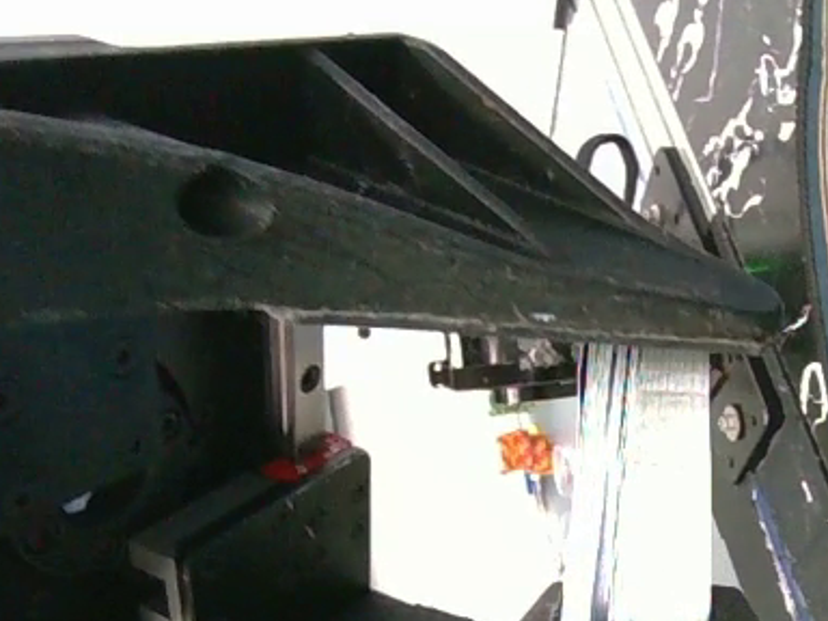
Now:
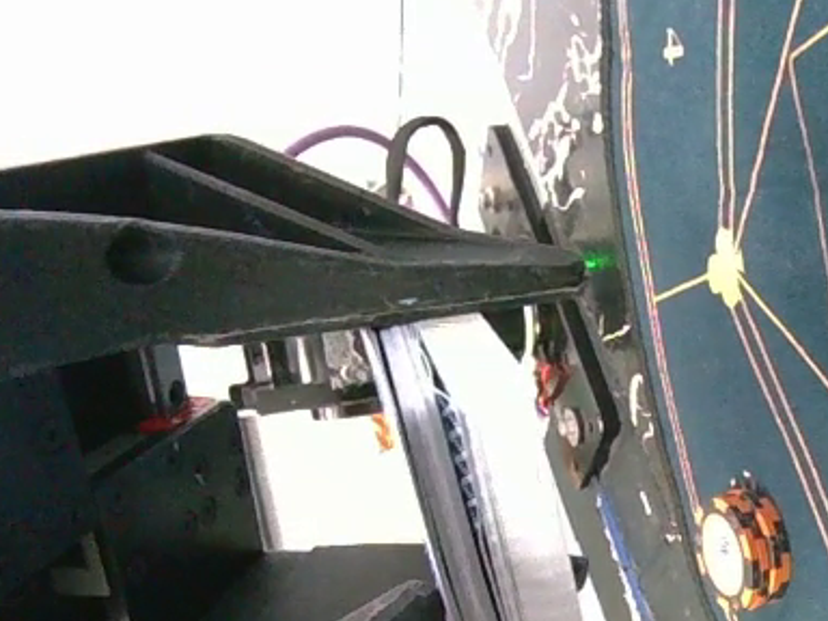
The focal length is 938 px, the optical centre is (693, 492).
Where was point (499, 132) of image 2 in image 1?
[668, 153]
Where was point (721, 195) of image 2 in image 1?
out of view
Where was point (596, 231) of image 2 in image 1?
[773, 236]
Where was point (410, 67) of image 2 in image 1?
[567, 106]
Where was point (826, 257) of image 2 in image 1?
out of view
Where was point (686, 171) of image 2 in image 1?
out of view
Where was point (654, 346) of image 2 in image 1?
out of view
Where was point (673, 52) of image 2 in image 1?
out of view
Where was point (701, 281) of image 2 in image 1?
out of view
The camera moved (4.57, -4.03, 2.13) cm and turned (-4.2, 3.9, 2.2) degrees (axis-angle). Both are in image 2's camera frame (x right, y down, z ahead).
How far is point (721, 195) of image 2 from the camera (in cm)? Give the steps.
In image 1: out of view, so can't triangulate
Estimated depth ≈ 29.4 cm
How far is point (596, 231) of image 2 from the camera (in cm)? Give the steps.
In image 1: (773, 236)
Lens distortion: small
Corrected for the turn = (773, 236) rotated by (4.2, -3.9, -2.2) degrees = (699, 160)
Parallax in x = 699 − 596 = 103 px
Pixels from centre = 699 − 693 = 6 px
Depth = (focal length × move right − pixels from centre × move ahead) / parallax = (938 × 4.57 − 6 × 2.13) / 103 = (4286.66 − 12.78) / 103 = 4273.88 / 103 = 41.5 cm
